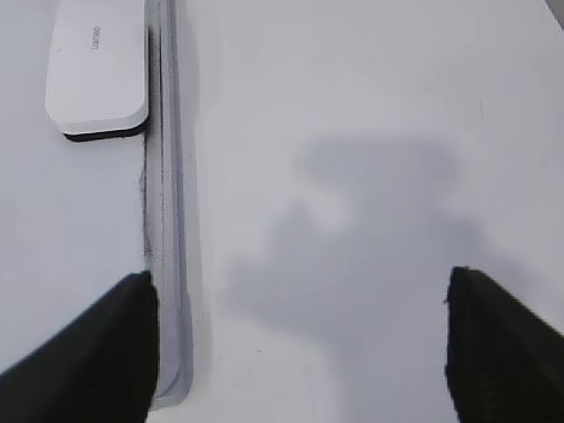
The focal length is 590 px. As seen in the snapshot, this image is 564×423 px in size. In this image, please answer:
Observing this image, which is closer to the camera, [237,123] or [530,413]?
[530,413]

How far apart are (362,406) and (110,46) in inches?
11.00

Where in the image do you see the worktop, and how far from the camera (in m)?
(401, 99), 0.422 m

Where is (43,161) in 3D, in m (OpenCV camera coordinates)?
(-0.153, -0.032, 0.388)

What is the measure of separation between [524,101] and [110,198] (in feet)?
0.97

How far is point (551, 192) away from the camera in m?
0.37

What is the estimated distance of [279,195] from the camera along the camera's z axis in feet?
1.23

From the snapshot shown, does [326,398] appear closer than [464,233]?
Yes

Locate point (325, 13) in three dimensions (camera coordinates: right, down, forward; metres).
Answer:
(0.036, -0.163, 0.479)

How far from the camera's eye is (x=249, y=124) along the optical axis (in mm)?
411

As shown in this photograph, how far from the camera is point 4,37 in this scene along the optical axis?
0.46 meters

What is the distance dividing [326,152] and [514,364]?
312mm

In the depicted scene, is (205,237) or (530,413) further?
(205,237)

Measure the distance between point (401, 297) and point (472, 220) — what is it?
0.07 metres

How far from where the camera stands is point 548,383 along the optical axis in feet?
0.26

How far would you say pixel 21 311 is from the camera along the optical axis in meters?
0.33

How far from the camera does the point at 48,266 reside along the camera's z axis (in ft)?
1.13

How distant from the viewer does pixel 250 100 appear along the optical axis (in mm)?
424
